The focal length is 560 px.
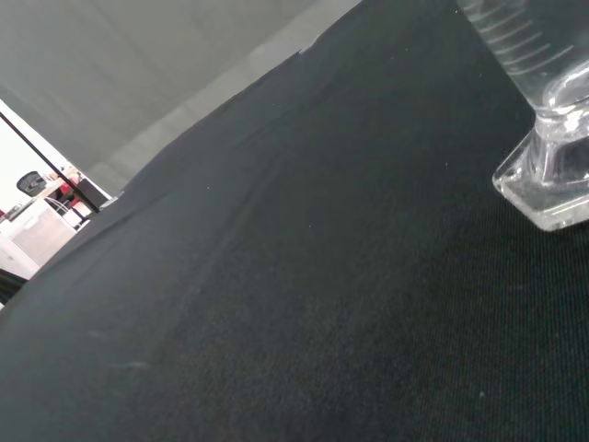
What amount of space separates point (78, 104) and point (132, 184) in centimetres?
132.5

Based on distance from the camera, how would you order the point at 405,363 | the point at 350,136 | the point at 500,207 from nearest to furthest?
1. the point at 405,363
2. the point at 500,207
3. the point at 350,136

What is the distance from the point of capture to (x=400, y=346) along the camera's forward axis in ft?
0.425

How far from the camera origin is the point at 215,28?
1635 millimetres

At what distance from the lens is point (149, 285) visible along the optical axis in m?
0.310

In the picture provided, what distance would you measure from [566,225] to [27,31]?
2.012 m

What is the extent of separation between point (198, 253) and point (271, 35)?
55.67 inches

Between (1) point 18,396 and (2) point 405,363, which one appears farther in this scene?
(1) point 18,396

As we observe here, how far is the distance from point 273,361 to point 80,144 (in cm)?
208.1

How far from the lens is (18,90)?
1.971 meters

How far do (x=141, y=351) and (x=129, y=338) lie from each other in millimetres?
27

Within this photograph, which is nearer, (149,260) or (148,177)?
(149,260)

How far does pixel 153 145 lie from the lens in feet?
6.457

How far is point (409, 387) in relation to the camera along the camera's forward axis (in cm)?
11.7

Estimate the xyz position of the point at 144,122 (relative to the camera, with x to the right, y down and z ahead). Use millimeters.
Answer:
(-519, -340, 1916)

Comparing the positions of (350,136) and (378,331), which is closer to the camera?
(378,331)

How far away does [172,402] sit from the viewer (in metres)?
0.183

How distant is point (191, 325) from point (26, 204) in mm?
2531

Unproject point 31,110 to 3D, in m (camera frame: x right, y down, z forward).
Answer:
(-0.944, -0.396, 2.021)

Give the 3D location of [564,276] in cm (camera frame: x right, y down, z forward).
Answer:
(5.3, 1.1, 11.3)

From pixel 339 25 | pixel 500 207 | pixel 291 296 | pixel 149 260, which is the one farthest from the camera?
pixel 339 25

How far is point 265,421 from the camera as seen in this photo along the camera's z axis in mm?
141

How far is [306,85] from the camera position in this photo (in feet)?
1.597
